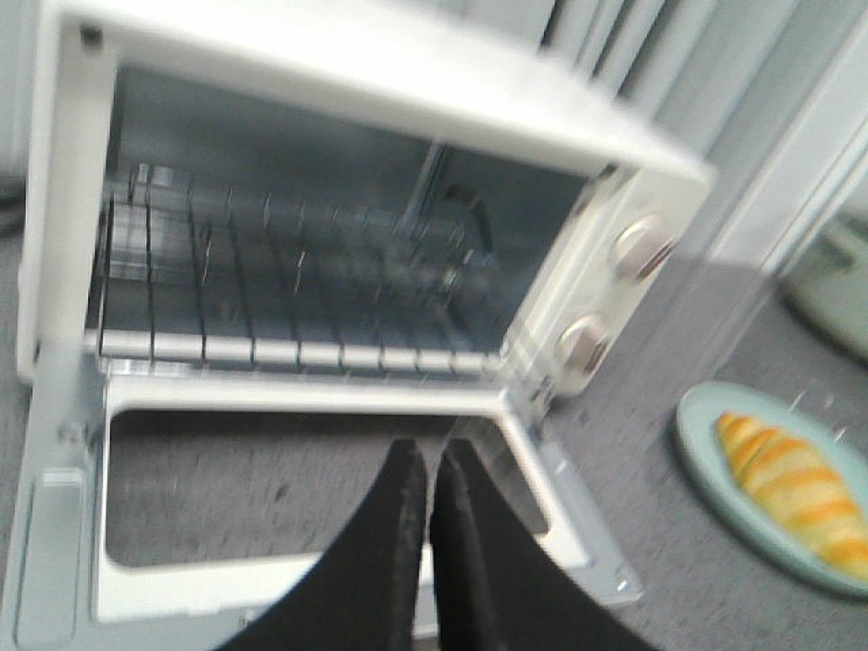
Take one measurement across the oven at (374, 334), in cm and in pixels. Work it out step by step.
Actual size ≈ 33.5 cm
Edge pixels: (19, 315), (607, 348)
Apparent size = √((607 − 19)² + (348 − 315)²) = 589 px
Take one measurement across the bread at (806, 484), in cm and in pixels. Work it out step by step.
Actual size ≈ 5.4 cm
Edge pixels: (774, 518), (827, 464)
Apparent size = √((827 − 774)² + (518 − 464)²) = 76 px
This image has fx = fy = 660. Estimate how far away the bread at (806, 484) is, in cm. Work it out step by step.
Depth = focal length × actual size / apparent size = 660 × 5.4 / 76 = 46.9 cm
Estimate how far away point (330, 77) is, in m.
0.29
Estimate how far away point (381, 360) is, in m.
0.41
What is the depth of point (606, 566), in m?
0.35
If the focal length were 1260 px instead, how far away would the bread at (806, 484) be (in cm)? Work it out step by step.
Depth = focal length × actual size / apparent size = 1260 × 5.4 / 76 = 89.5 cm
